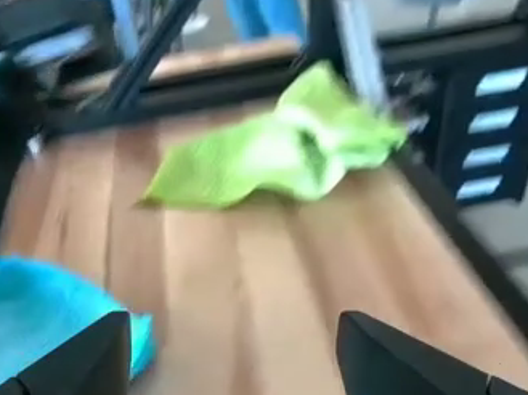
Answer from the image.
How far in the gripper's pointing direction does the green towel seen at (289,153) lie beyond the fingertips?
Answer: 30.5 cm
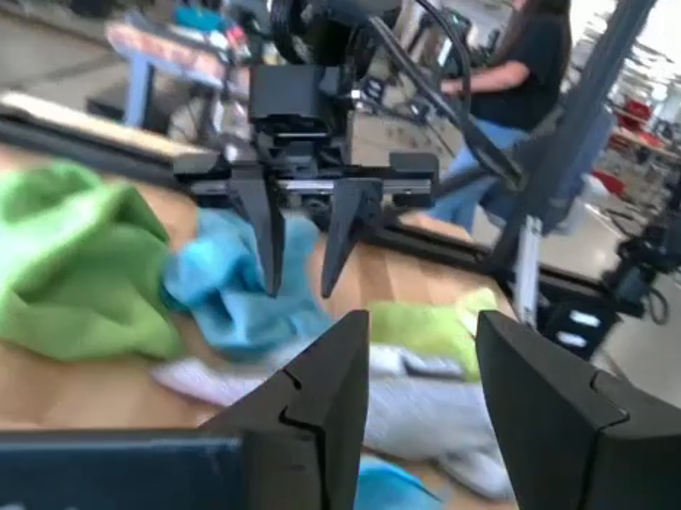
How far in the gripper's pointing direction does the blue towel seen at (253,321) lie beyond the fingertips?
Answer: 25.2 cm
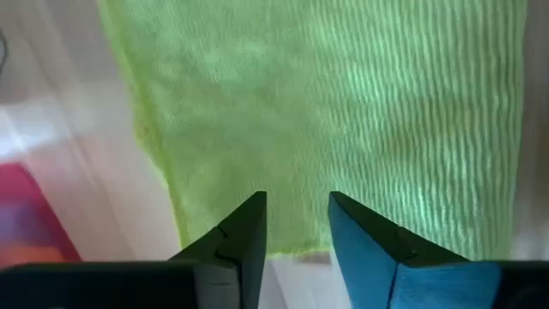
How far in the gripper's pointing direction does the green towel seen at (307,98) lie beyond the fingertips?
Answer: 1.9 cm
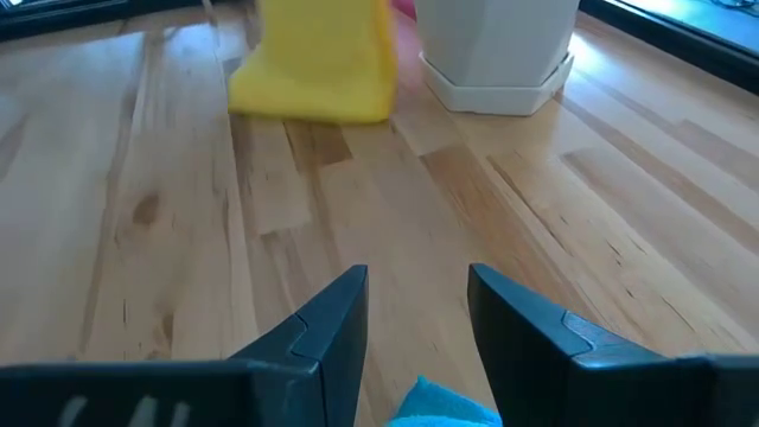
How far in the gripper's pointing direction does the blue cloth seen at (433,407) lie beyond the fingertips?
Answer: 2.2 cm
